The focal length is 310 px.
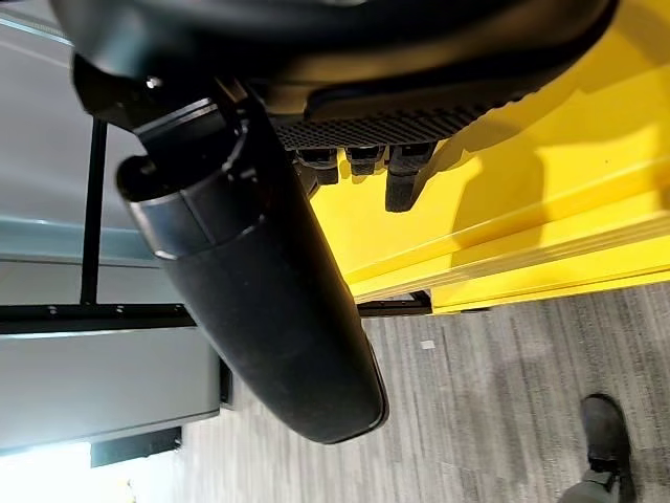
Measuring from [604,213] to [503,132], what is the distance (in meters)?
0.05

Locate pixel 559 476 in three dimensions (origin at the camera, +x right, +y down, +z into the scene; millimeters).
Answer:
(445, 430, 618)

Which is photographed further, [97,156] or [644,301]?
[644,301]

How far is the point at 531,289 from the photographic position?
0.49 m

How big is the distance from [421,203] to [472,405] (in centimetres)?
77.2

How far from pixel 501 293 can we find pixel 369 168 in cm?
46.8

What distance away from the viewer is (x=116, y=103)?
5.2 cm

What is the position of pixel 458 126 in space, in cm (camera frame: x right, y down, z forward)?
(2.8, -3.0, 7.2)

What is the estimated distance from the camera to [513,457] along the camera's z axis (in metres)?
0.69

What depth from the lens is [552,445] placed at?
630 mm

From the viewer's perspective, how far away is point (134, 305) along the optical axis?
1.263 ft

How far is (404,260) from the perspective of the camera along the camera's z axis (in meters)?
0.18

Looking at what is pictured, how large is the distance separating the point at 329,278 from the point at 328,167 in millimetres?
99

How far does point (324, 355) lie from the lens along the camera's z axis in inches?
2.75

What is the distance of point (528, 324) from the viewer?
2.205 feet

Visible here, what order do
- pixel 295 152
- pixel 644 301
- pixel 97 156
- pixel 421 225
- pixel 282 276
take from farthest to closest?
pixel 644 301 > pixel 97 156 > pixel 421 225 > pixel 295 152 > pixel 282 276

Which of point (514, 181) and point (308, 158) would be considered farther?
point (308, 158)

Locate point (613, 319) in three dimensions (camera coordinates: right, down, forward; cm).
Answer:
(49.6, 10.7, 55.8)

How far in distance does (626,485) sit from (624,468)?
0.100 feet

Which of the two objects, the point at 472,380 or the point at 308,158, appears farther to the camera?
the point at 472,380

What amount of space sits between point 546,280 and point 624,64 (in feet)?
1.48

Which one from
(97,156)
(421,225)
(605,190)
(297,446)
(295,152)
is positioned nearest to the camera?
(605,190)

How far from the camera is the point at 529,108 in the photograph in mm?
116
